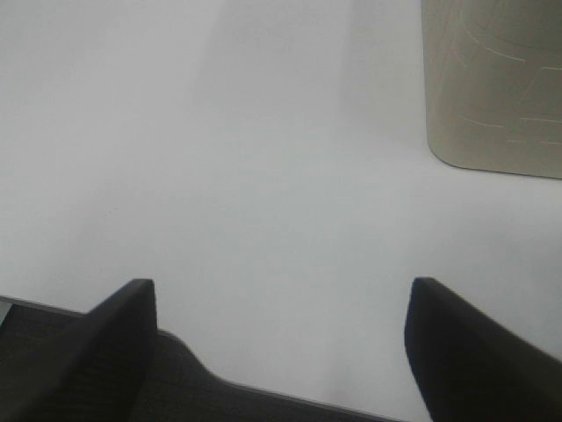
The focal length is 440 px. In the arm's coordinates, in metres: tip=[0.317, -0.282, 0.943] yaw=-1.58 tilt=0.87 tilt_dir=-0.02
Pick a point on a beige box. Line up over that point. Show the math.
Beige box: pixel (492, 79)
Where the gripper would land: (270, 388)
Error right in the picture: about 0.155 m
Error up in the picture: about 0.191 m
Picture right, in the arm's axes = (cos(yaw), sin(yaw)) = (cos(-1.58), sin(-1.58)) = (-0.009, -1.000)
Picture up, in the arm's axes = (-sin(yaw), cos(yaw)) = (1.000, -0.009)
Move = error right * picture right + error up * picture up = 0.155 * (-0.009, -1.000) + 0.191 * (1.000, -0.009) = (0.190, -0.157) m
New position = tip + move = (0.317, -0.282) + (0.190, -0.157) = (0.507, -0.439) m
Length of the move = sqrt(0.190^2 + (-0.157)^2) = 0.246 m
Lined up before moving (within 0.02 m)? 0.246 >= 0.02, so no
